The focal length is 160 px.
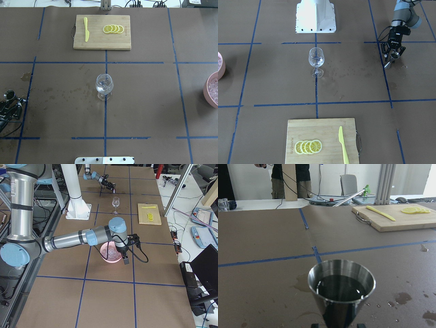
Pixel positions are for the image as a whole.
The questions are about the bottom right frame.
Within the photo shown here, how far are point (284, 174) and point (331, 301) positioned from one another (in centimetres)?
122.1

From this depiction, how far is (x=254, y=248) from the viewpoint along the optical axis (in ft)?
1.252

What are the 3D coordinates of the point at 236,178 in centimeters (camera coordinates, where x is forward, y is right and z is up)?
(214.3, -123.5, 93.2)

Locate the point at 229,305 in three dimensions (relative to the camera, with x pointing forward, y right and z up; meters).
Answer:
(0.235, -0.146, -0.087)

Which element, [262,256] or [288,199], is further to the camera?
[288,199]

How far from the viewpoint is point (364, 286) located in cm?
12.7

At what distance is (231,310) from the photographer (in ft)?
0.746

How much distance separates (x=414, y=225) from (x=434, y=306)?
32.5 centimetres

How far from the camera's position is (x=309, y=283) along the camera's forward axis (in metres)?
0.118

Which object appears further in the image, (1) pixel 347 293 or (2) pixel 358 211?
(2) pixel 358 211

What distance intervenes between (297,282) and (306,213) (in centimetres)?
41.0

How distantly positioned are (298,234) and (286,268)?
16.1 cm

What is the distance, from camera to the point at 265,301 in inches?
9.51

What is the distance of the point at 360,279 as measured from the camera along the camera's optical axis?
0.130 metres

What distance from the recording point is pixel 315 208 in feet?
2.294

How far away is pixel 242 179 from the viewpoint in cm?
217.2

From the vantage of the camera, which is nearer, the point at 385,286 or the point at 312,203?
the point at 385,286
